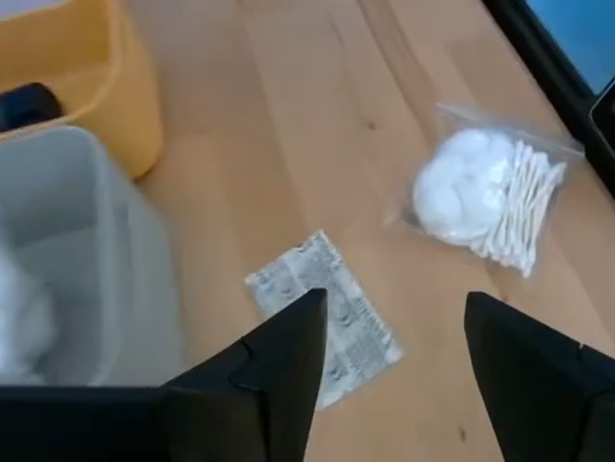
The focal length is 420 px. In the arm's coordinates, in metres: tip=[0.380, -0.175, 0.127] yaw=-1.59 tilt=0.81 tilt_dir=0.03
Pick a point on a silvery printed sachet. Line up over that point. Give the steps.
Silvery printed sachet: at (351, 324)
Where the gripper would land: (389, 376)
Gap right in the image: about -0.021 m
Gap up in the image: about 0.029 m
Image right, in the arm's axes = (cos(yaw), sin(yaw)) = (cos(-1.59), sin(-1.59)) = (-0.019, -1.000)
Image up, in the arm's axes = (-sin(yaw), cos(yaw)) = (1.000, -0.019)
Move = gap right * image right + gap up * image up = -0.021 * (-0.019, -1.000) + 0.029 * (1.000, -0.019) = (0.029, 0.020) m
New position = tip + move = (0.380, -0.175) + (0.029, 0.020) = (0.409, -0.155) m
Length of the move = sqrt(0.029^2 + 0.020^2) = 0.035 m
Already lined up (within 0.02 m)? 0.035 >= 0.02, so no
